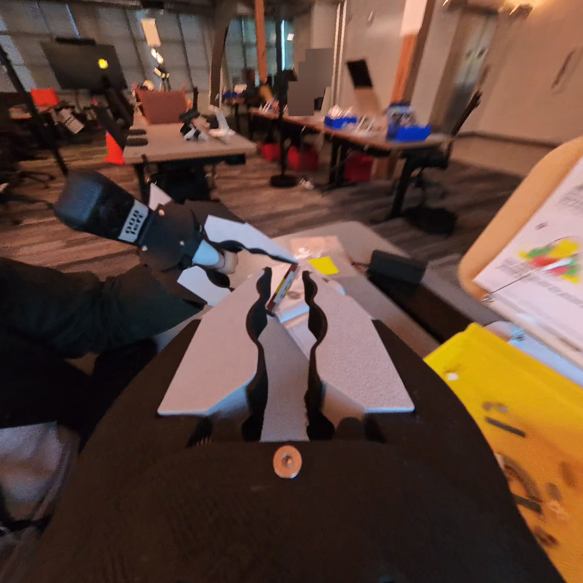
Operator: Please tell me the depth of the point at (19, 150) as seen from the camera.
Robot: About 3.04 m
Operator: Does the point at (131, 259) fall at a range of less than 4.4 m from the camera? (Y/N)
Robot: Y
